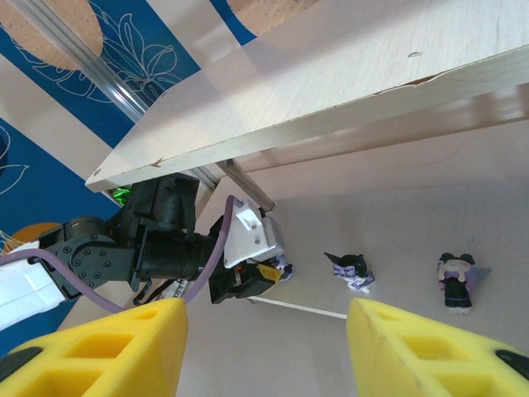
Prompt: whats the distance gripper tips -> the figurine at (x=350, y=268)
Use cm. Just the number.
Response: 30.6

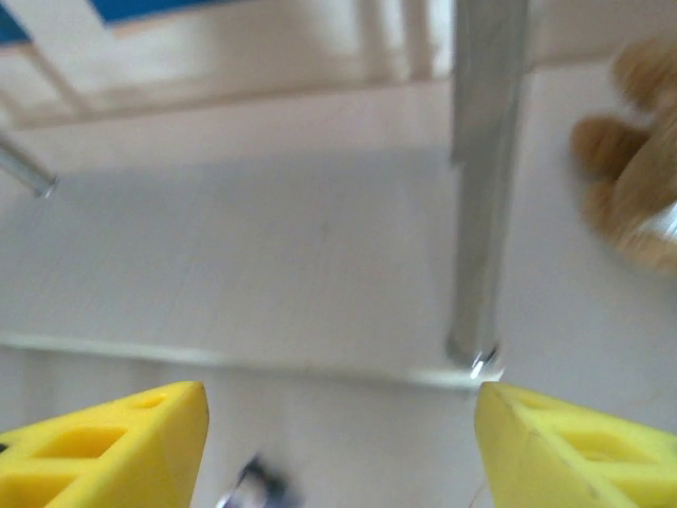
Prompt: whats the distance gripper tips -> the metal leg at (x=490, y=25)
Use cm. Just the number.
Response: 9.6

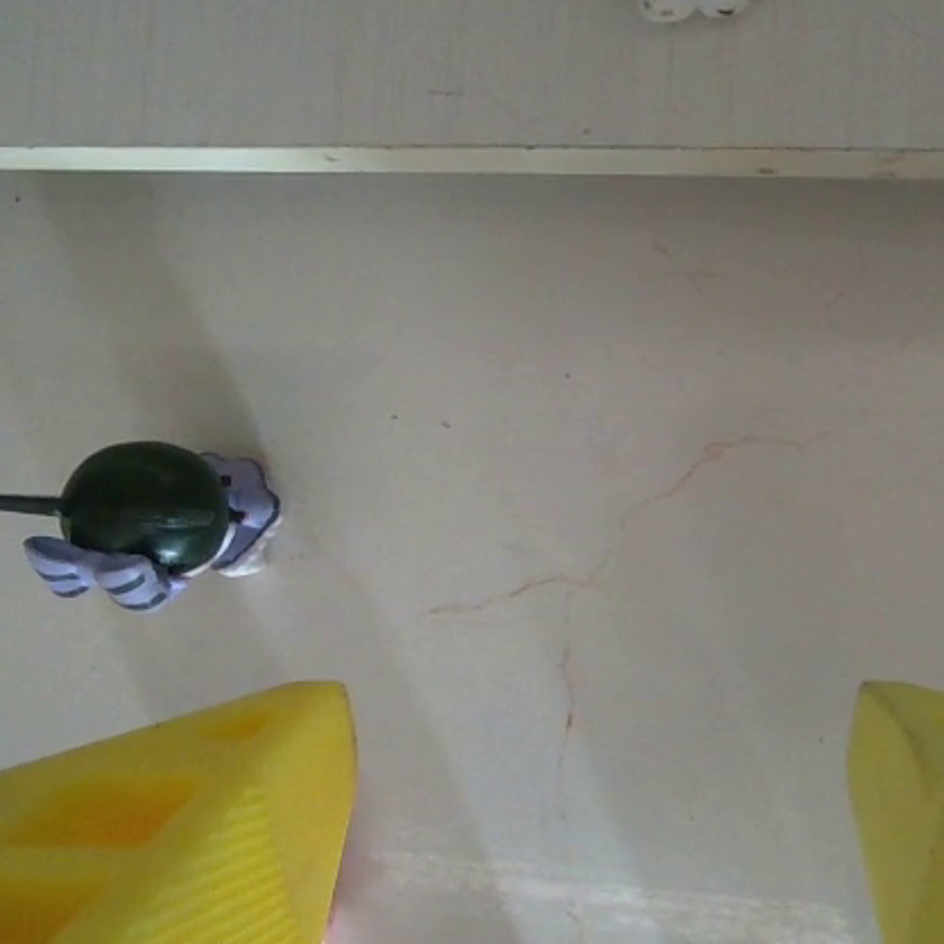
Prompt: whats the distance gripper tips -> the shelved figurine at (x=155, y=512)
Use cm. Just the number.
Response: 13.9

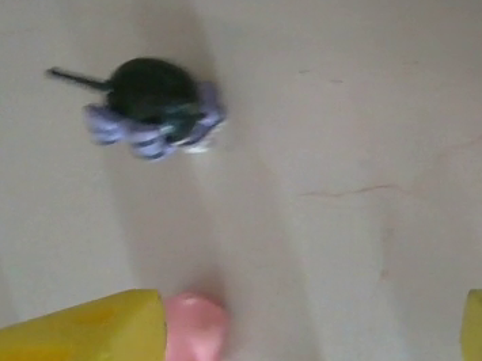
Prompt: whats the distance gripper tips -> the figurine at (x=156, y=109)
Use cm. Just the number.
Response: 11.2

